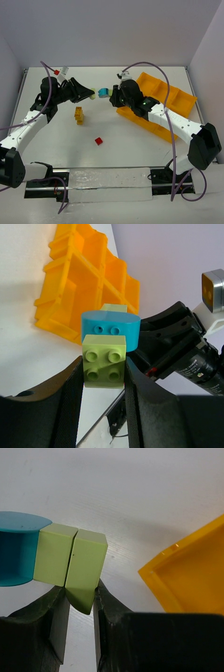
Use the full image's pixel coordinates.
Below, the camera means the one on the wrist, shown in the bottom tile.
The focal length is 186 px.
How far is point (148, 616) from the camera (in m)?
0.034
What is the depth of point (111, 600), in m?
0.095
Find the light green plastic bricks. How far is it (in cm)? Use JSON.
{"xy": [72, 561], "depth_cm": 11.9}
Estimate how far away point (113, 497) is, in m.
0.343
